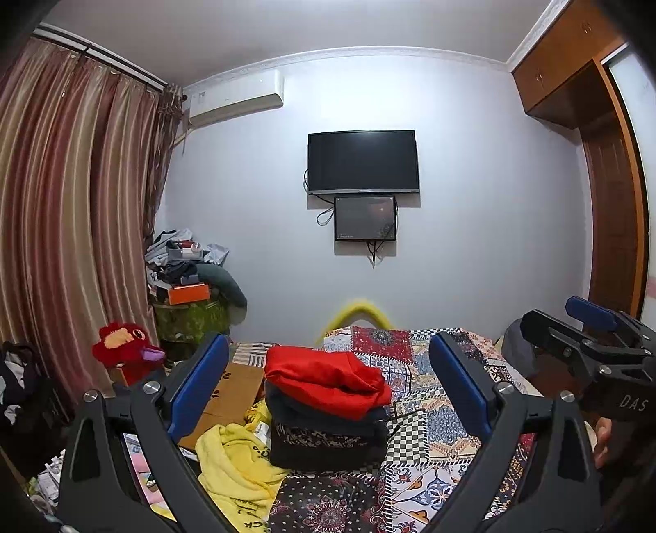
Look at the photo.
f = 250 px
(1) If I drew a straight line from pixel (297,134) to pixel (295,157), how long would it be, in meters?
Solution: approx. 0.18 meters
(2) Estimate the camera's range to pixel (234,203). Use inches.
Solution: approx. 67 inches
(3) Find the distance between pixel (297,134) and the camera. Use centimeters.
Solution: approx. 158 centimeters
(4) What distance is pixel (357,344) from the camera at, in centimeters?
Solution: approx. 84 centimeters
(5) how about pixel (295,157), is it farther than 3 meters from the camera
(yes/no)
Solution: no
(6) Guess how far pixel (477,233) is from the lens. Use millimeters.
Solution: approx. 1479 millimeters
